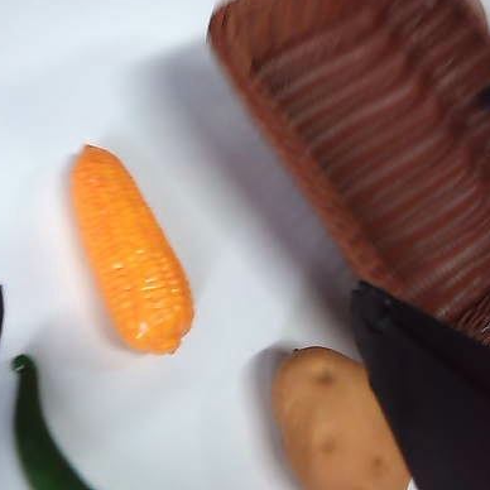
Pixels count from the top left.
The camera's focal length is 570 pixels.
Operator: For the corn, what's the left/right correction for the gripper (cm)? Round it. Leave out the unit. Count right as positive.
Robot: -2
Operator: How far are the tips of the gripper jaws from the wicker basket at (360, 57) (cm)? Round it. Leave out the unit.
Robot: 35
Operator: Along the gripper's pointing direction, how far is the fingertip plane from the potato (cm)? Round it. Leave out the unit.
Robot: 11
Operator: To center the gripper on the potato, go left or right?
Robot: right
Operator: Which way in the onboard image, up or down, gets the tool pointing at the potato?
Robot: down
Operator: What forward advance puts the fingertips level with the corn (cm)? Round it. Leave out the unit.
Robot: 16
